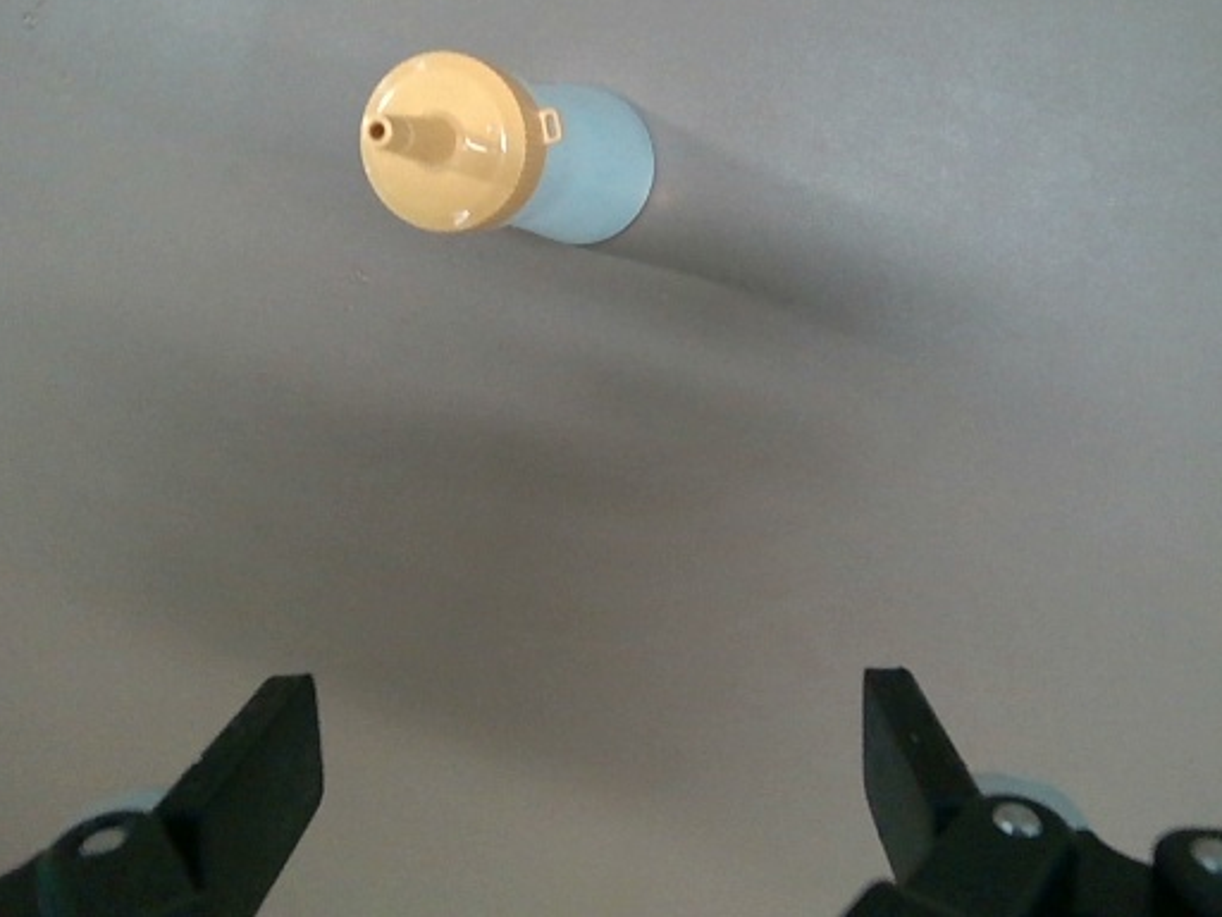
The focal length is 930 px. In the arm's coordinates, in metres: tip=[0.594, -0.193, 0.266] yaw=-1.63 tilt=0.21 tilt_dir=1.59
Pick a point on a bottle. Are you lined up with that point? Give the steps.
Bottle: pixel (511, 156)
Spot straight below the gripper: (748, 399)
Error right in the picture ≈ -0.053 m
Error up in the picture ≈ 0.101 m
Picture right, in the arm's axes = (cos(yaw), sin(yaw)) = (cos(-1.63), sin(-1.63)) = (-0.059, -0.998)
Picture up, in the arm's axes = (-sin(yaw), cos(yaw)) = (0.998, -0.059)
Move = error right * picture right + error up * picture up = -0.053 * (-0.059, -0.998) + 0.101 * (0.998, -0.059) = (0.104, 0.047) m
Target = tip + move = (0.594, -0.193) + (0.104, 0.047) = (0.698, -0.146) m
Length of the move = sqrt(0.104^2 + 0.047^2) = 0.114 m
Lined up (within 0.02 m)? 0.114 >= 0.02, so no
